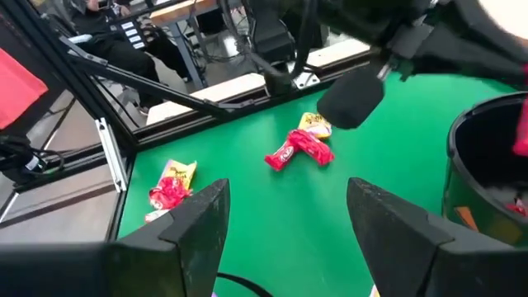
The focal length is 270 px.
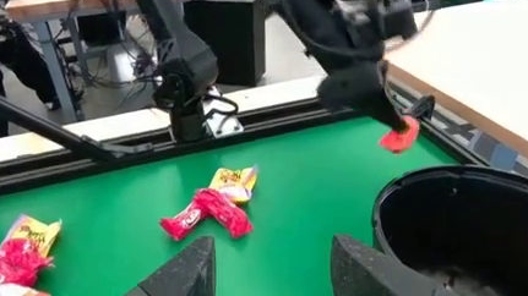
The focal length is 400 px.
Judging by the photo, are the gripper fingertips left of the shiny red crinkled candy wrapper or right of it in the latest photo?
Right.
